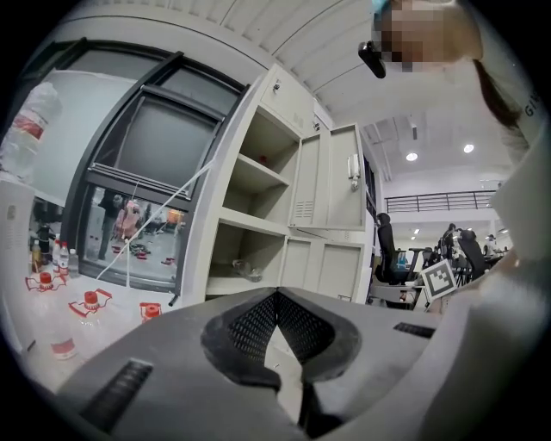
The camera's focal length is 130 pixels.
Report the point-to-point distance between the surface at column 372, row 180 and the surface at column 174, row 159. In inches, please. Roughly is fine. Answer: 255 inches.
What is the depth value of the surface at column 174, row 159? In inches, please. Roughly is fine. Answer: 34 inches.
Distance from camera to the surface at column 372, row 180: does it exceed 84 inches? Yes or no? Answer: Yes.
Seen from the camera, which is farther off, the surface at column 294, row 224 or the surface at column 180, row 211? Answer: The surface at column 180, row 211.
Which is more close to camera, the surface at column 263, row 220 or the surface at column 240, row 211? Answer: The surface at column 263, row 220.
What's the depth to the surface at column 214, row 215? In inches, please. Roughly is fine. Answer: 12 inches.
